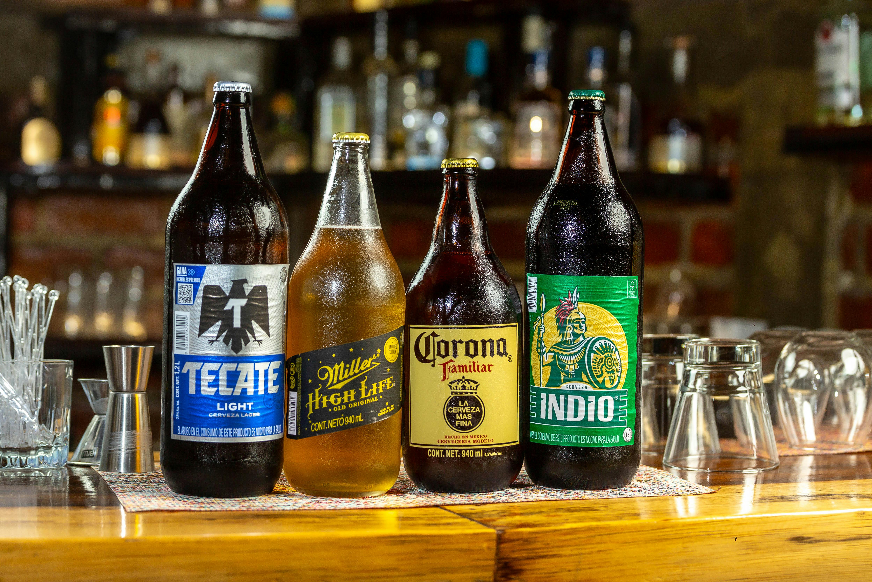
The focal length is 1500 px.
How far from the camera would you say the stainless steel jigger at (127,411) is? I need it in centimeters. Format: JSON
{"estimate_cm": 133.9}
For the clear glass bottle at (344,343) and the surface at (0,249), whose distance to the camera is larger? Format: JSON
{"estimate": "surface at (0,249)"}
